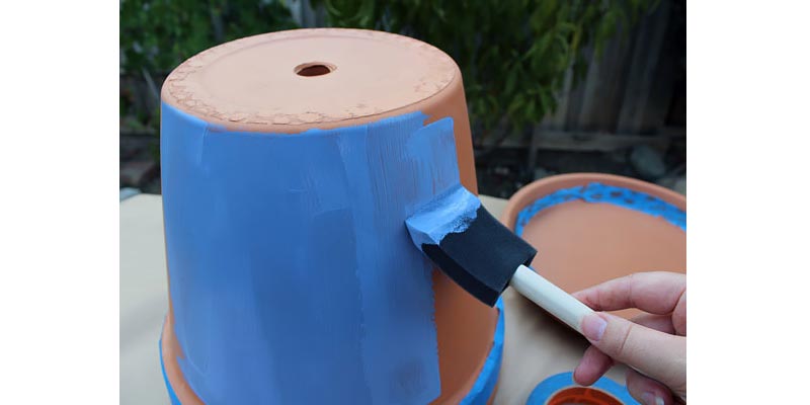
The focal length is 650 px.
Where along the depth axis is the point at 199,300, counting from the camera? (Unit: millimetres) 469 mm.
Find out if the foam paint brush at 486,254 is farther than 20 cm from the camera Yep.
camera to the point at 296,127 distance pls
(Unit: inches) 16.2 in.
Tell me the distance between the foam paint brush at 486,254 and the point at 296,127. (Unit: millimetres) 154 mm.
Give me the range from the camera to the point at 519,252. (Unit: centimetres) 45.4 cm.
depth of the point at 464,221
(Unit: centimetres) 44.8 cm.
